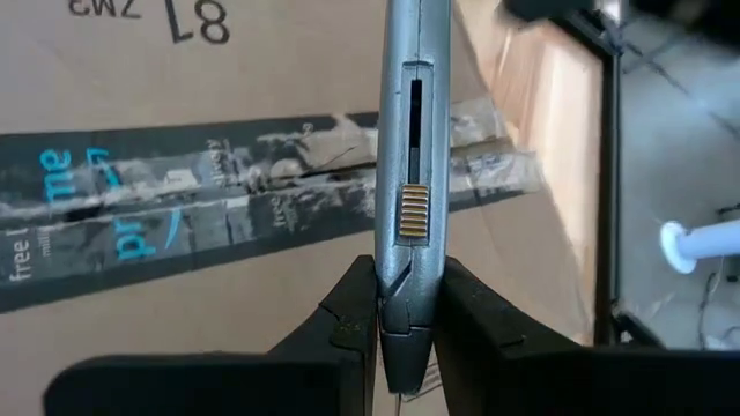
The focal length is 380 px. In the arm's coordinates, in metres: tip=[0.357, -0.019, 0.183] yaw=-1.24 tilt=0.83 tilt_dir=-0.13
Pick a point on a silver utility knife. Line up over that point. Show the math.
Silver utility knife: pixel (414, 96)
Where the gripper would land: (404, 272)
Gap right in the picture ≈ -0.012 m (as if seen from straight overhead; perspective puts the point's pixel right of the landing spot)
Gap up in the picture ≈ 0.040 m
Picture right, in the arm's axes = (cos(yaw), sin(yaw)) = (cos(-1.24), sin(-1.24)) = (0.325, -0.946)
Picture up, in the arm's axes = (-sin(yaw), cos(yaw)) = (0.946, 0.325)
Move = gap right * picture right + gap up * picture up = -0.012 * (0.325, -0.946) + 0.040 * (0.946, 0.325) = (0.034, 0.024) m
Target = tip + move = (0.357, -0.019) + (0.034, 0.024) = (0.391, 0.005) m
Distance to move = sqrt(0.034^2 + 0.024^2) = 0.042 m
Lined up to begin with (within 0.02 m)? 0.042 >= 0.02, so no
